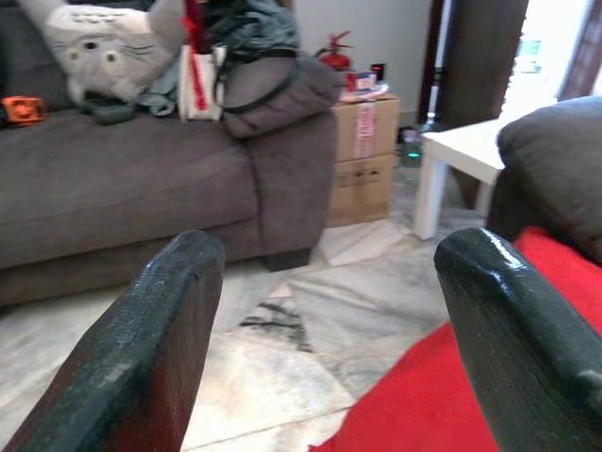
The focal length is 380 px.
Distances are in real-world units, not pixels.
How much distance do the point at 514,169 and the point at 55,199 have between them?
35.29 inches

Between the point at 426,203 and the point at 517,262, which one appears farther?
the point at 426,203

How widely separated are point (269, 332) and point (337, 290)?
224 mm

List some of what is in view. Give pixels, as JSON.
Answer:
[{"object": "pillow", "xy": [442, 395]}]

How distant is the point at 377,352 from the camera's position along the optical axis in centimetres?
87.2

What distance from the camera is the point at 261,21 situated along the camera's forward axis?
1.060 metres

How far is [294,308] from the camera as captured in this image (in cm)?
99.1

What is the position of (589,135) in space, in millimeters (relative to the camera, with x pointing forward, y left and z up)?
(472, -361, 113)

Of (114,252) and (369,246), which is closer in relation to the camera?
(114,252)

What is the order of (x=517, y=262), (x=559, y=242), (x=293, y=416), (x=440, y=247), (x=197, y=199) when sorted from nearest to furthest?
(x=517, y=262)
(x=440, y=247)
(x=559, y=242)
(x=293, y=416)
(x=197, y=199)

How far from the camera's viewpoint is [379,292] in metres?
1.025

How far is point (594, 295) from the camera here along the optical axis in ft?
1.353

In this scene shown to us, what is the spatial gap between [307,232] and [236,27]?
58.8 cm

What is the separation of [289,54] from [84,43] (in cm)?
54.4

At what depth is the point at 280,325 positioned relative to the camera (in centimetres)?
94.7

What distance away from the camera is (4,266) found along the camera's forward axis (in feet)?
2.848

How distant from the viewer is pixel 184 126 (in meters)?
0.912

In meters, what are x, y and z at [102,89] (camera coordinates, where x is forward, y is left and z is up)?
(1.002, 0.532, 0.359)
